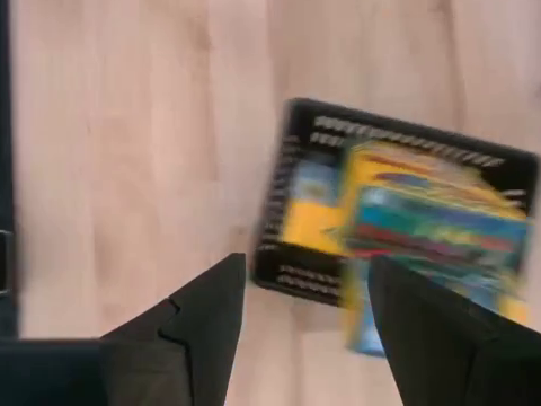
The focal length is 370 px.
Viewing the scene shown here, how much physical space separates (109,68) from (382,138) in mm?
208

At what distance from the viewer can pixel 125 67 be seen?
0.28 m

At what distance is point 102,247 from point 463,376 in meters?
0.26

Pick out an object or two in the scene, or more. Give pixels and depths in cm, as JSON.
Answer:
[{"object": "tray", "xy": [300, 265], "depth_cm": 19.9}]

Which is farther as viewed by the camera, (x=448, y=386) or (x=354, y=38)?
(x=354, y=38)

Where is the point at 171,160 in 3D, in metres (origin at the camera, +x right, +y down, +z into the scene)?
(-0.072, -0.031, 0.271)

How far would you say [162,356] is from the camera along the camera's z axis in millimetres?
51

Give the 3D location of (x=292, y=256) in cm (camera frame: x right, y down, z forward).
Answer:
(1.2, 2.9, 19.9)

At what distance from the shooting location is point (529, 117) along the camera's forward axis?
26.4 cm

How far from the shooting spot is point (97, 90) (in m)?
0.28

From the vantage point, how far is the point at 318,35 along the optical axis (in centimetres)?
27.5

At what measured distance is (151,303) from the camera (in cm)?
26.3

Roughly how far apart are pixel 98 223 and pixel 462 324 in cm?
26.1

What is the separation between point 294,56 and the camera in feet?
0.90

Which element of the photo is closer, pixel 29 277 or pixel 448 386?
pixel 448 386

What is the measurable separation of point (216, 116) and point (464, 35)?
19.7 cm

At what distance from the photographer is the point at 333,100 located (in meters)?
0.27

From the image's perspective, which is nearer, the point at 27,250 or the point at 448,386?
the point at 448,386
